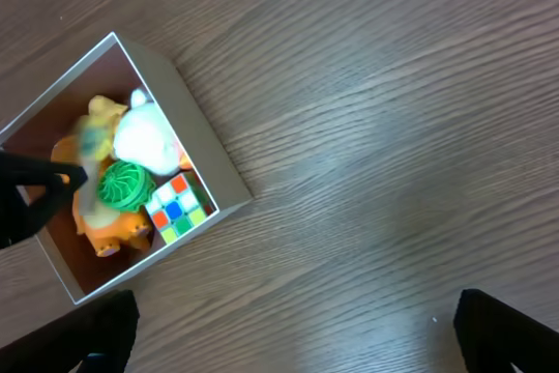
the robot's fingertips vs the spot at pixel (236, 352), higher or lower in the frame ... Higher.
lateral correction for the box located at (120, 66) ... Left.
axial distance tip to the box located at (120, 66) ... 28.9 centimetres.
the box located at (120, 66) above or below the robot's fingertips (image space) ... Above.
